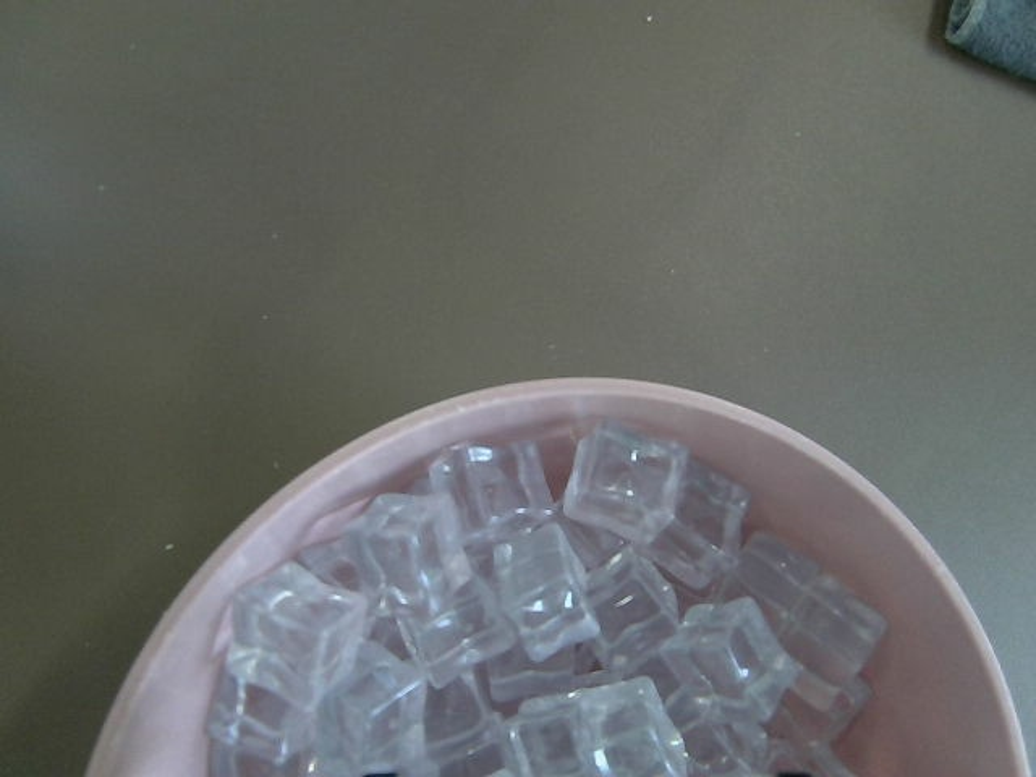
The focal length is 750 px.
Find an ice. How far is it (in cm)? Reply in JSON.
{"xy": [624, 484], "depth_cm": 18.7}
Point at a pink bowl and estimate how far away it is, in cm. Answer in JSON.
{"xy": [941, 719], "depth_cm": 18.3}
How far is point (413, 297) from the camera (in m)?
0.256
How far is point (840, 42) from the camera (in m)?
0.298
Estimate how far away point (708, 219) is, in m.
0.279
